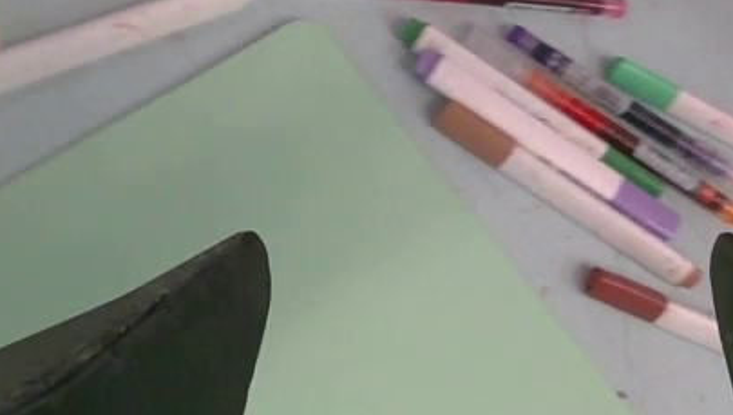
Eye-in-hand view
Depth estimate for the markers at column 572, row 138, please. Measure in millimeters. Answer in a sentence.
From the lens, the markers at column 572, row 138 are about 300 millimetres away.

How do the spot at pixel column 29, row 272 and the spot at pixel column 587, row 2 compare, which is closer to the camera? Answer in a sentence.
Of the spot at pixel column 29, row 272 and the spot at pixel column 587, row 2, the camera is closer to the spot at pixel column 29, row 272.

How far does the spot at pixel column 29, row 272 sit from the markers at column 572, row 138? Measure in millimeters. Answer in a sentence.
The vector from the markers at column 572, row 138 to the spot at pixel column 29, row 272 has a length of 192 millimetres.

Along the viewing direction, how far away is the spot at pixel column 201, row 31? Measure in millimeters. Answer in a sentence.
The range from the camera to the spot at pixel column 201, row 31 is 286 millimetres.

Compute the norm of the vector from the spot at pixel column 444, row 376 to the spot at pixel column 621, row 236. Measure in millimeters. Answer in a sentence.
From the spot at pixel column 444, row 376 to the spot at pixel column 621, row 236 it is 89 millimetres.

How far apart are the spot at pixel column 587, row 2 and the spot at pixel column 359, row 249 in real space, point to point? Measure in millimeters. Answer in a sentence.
A string stretched from the spot at pixel column 587, row 2 to the spot at pixel column 359, row 249 would measure 152 millimetres.

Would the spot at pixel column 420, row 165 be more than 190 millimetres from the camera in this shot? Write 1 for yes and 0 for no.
1

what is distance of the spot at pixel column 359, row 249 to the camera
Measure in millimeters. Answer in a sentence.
The distance between the lens and the spot at pixel column 359, row 249 is 275 millimetres.

